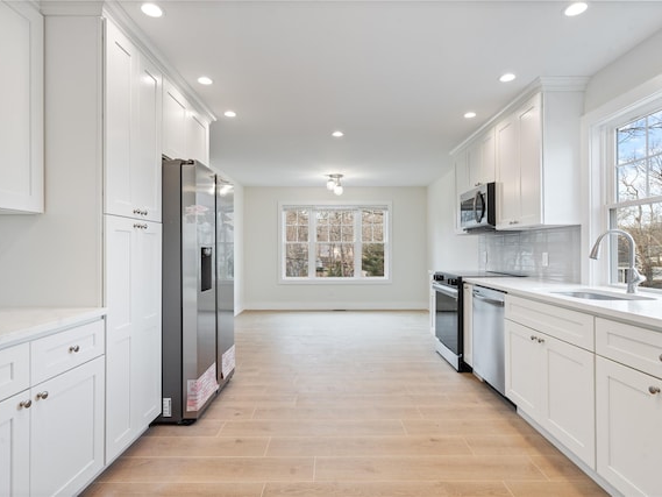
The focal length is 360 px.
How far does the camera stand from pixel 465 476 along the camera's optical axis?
187 cm

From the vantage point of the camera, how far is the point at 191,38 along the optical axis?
7.19 feet

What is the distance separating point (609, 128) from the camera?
102 inches

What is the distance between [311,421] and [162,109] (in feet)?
7.79

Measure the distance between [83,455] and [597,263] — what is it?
3.36 metres

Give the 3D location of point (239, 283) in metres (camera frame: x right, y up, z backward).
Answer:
(-1.71, -0.65, -6.70)

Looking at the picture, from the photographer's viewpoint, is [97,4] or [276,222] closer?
[97,4]

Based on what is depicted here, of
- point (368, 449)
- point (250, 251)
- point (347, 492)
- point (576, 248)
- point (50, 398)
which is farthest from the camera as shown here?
point (250, 251)

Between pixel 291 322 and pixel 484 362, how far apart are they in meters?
3.44

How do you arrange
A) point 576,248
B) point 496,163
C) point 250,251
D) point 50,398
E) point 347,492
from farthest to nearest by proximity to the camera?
point 250,251, point 496,163, point 576,248, point 347,492, point 50,398

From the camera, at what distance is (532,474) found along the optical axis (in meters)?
1.88

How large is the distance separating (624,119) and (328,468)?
116 inches

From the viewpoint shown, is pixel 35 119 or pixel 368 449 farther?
pixel 368 449

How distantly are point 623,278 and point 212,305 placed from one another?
300 centimetres

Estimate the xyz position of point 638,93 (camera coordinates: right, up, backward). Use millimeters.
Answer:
(1918, 966, -2201)

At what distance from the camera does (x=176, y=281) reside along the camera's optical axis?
7.81 feet

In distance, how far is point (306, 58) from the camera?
2.38m

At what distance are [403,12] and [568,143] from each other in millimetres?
1720

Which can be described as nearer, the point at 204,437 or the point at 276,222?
the point at 204,437

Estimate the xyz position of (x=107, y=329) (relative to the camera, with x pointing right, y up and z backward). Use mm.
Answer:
(-1134, -413, -1833)

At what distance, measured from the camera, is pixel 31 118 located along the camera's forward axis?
1.78 meters

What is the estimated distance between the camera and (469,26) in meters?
2.04

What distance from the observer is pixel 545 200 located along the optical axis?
8.99 feet
